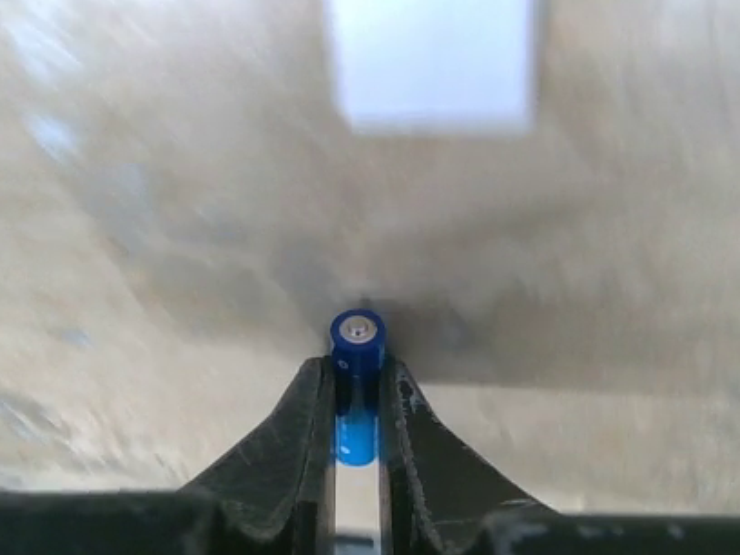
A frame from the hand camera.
Which is farther away in this picture, the blue battery located at x=356, y=361 or the spot at x=523, y=11?
the blue battery located at x=356, y=361
depth of the spot at x=287, y=370 relative to the spot at x=370, y=111, how much more
roughly 4.5 cm
Let me know the depth of the spot at x=6, y=383.
roughly 17.8 cm
The spot at x=488, y=111 or the spot at x=405, y=291: which one is farther away from the camera?
the spot at x=405, y=291
